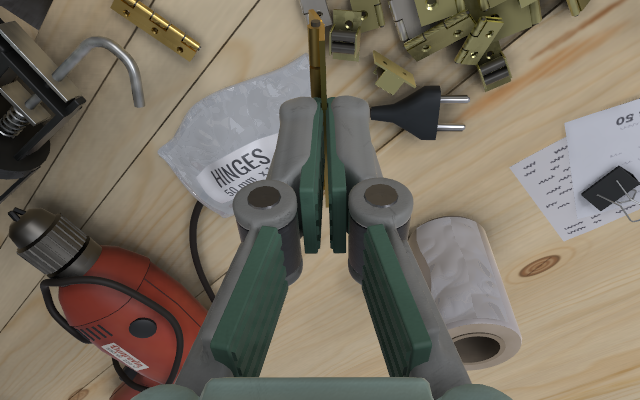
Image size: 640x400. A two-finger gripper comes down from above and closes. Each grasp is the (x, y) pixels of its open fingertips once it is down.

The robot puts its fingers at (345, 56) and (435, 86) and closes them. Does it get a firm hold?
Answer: No

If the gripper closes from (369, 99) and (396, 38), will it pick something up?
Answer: Yes

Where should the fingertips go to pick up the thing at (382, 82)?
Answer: [[371, 95], [406, 49]]

